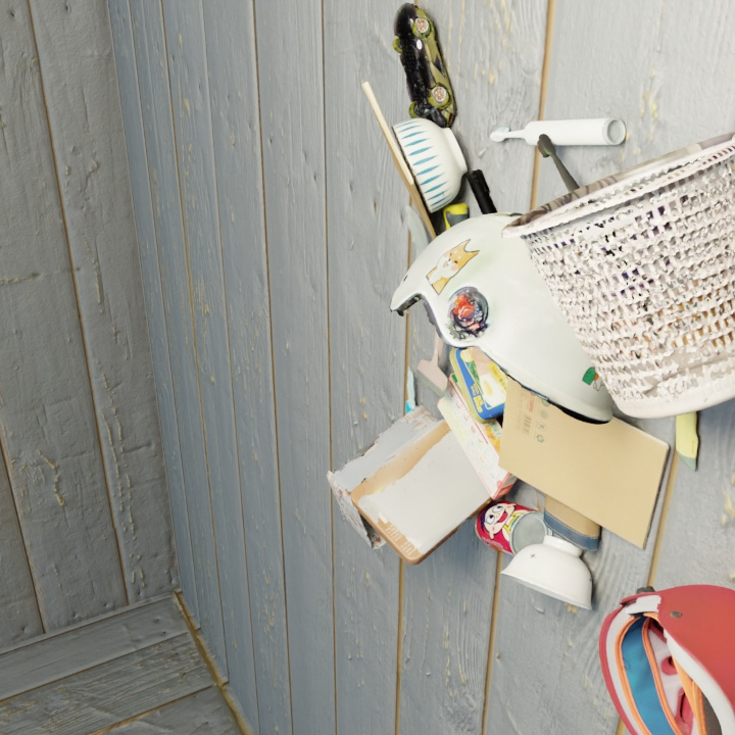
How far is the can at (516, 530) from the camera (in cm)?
122.5
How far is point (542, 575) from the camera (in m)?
1.11
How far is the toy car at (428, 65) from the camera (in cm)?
117.3
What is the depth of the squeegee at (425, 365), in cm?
128.0
